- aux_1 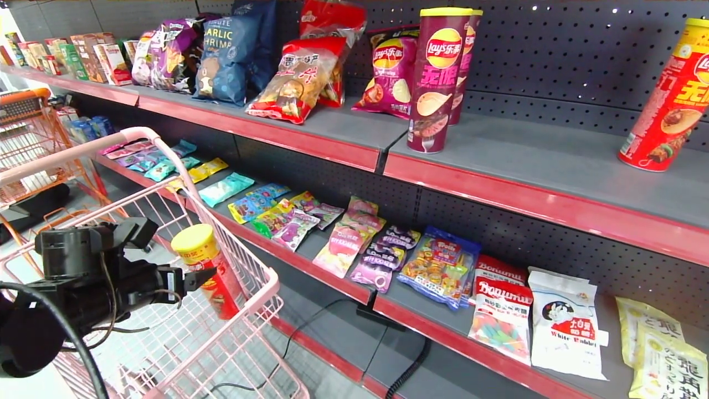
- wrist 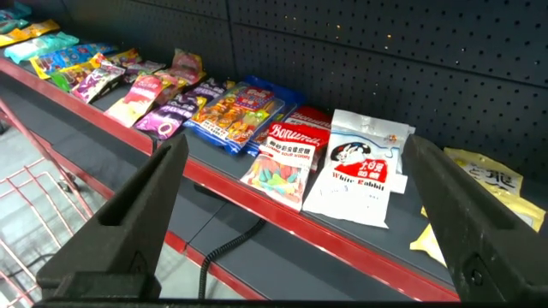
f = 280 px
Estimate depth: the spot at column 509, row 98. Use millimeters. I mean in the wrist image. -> 461 millimetres
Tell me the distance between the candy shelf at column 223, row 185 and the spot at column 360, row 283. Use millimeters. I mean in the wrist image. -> 498 millimetres
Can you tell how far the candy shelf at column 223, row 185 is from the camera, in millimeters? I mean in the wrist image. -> 530 millimetres
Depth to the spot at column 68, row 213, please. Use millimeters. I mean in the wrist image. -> 1083 millimetres
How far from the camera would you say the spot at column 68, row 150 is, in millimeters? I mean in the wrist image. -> 1179 millimetres
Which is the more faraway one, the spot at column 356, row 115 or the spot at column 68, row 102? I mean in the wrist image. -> the spot at column 68, row 102
